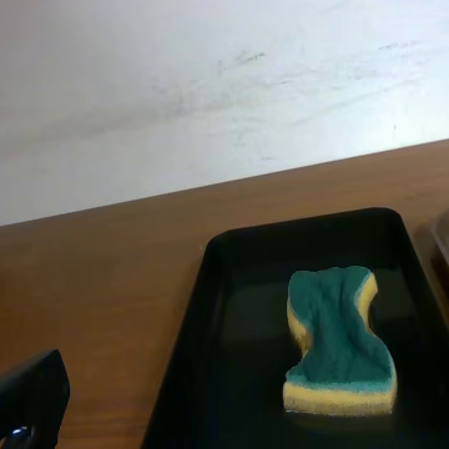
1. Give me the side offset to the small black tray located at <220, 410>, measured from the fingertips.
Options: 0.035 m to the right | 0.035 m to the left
0.035 m to the left
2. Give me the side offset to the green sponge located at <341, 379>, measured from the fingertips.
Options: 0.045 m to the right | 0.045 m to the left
0.045 m to the right
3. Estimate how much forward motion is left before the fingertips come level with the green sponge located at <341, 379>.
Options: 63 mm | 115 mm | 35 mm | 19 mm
115 mm
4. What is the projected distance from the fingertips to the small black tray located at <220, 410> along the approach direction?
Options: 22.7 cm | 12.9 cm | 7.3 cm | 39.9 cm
12.9 cm
